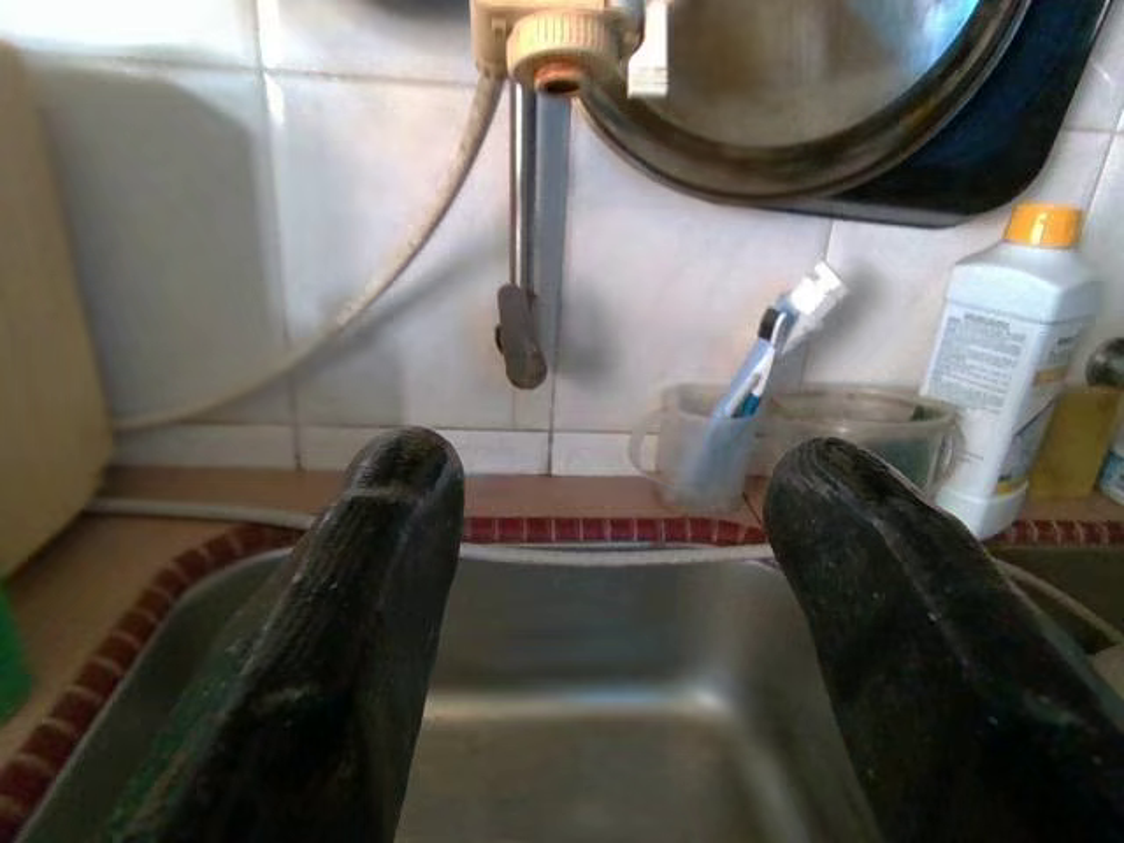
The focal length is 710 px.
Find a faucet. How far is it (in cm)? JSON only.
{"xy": [552, 44], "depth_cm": 25.3}
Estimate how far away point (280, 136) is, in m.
0.440
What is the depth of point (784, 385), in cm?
53.5
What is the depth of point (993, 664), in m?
0.060
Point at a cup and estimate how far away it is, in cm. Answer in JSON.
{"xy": [705, 452], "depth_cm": 48.2}
